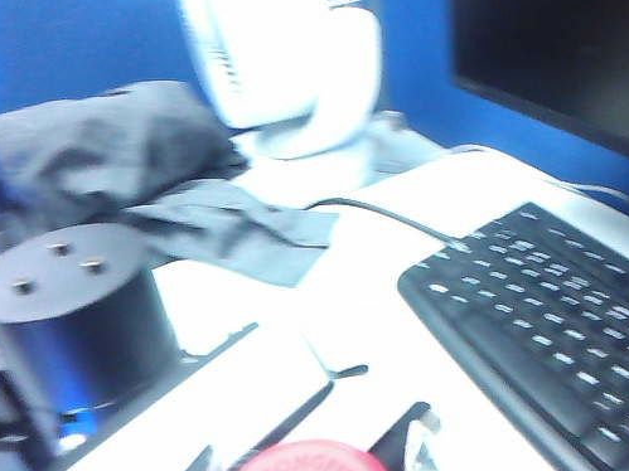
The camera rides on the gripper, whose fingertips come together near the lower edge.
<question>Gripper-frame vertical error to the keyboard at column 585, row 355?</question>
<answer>down by 179 mm</answer>
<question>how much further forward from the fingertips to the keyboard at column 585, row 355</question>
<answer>211 mm</answer>
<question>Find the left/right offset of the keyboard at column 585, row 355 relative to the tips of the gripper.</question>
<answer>right by 144 mm</answer>
